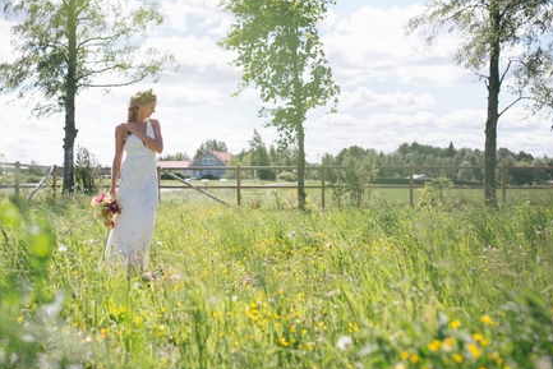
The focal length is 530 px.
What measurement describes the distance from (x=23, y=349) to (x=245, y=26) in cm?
1590

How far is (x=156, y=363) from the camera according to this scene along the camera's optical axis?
2.96 meters

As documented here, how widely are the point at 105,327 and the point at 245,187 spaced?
1421 centimetres

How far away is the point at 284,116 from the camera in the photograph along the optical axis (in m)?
17.5

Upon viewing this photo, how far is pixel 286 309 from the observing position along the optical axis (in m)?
3.67

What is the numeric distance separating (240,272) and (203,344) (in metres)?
1.90

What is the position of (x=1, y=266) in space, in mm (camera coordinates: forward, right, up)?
(4026, -2106, -626)

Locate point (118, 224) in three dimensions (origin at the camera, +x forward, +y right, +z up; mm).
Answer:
(5910, -1771, -440)

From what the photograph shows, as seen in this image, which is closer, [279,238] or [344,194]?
[279,238]

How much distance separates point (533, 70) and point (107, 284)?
14540mm

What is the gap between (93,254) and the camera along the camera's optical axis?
5486 millimetres

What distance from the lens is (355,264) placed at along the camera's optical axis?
16.6 feet

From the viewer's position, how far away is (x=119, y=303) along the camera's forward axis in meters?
3.78

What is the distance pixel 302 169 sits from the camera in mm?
17722

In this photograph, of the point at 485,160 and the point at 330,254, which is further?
the point at 485,160

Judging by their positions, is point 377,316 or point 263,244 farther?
point 263,244

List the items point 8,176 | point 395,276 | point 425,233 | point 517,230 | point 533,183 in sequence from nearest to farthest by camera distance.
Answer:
point 395,276, point 425,233, point 517,230, point 8,176, point 533,183

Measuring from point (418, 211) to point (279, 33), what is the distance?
397 inches

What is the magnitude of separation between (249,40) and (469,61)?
679 cm

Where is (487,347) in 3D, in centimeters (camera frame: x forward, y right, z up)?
(214, 79, -61)

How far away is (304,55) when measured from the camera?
1743 centimetres

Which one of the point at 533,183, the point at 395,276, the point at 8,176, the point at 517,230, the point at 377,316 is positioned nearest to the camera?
the point at 377,316

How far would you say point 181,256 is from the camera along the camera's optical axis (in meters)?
5.47
